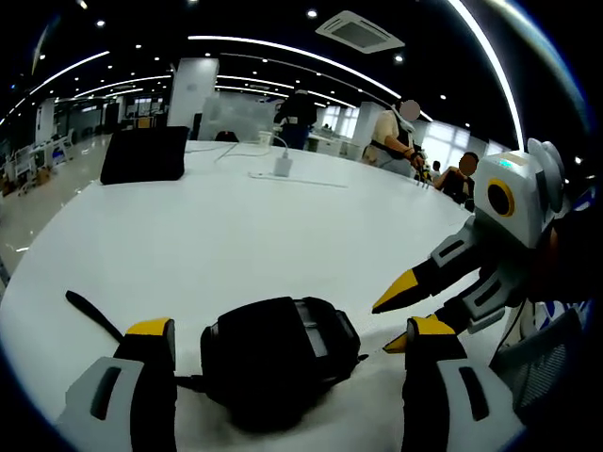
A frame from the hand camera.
**Question:** Taking the point at (x=221, y=160) as the reference, how far behind it is the point at (x=456, y=153) in depth? Write numbers in words.
**Answer:** Three hundred eleven centimetres

**Question:** the depth at the point at (x=452, y=122)? Write numbers in words.
**Answer:** Three hundred sixty-four centimetres

**Question:** How far does the camera sit from the point at (x=397, y=206)? Write numbers in words.
**Answer:** Fifty-nine centimetres

**Question:** Next: the point at (x=269, y=158) or the point at (x=385, y=168), which is closer to the camera?
**Answer:** The point at (x=269, y=158)

